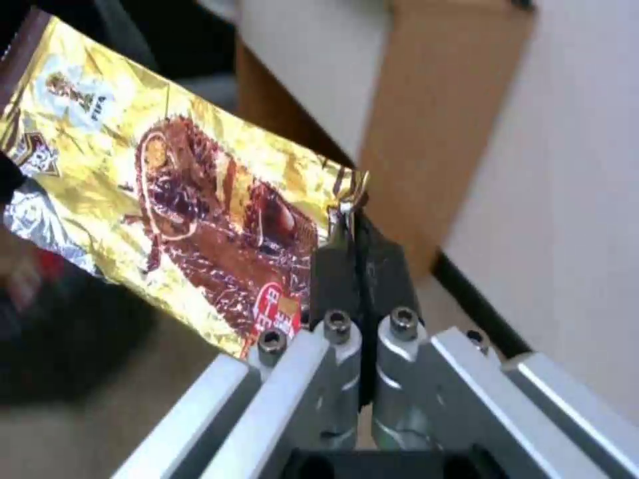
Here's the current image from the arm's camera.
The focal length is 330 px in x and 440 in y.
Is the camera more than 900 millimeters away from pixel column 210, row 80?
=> no
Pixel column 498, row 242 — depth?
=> Pixel column 498, row 242 is at a depth of 625 millimeters.
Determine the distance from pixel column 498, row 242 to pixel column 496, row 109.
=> The straight-line distance between pixel column 498, row 242 and pixel column 496, row 109 is 191 millimeters.
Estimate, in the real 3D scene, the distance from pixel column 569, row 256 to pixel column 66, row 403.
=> Between pixel column 569, row 256 and pixel column 66, row 403, the distance is 782 millimeters.
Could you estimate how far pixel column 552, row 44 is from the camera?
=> From the lens, pixel column 552, row 44 is about 482 millimeters away.
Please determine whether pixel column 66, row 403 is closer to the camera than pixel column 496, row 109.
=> yes
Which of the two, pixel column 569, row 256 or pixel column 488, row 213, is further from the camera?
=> Looking at pixel column 569, row 256 and pixel column 488, row 213, the one further back is pixel column 488, row 213.
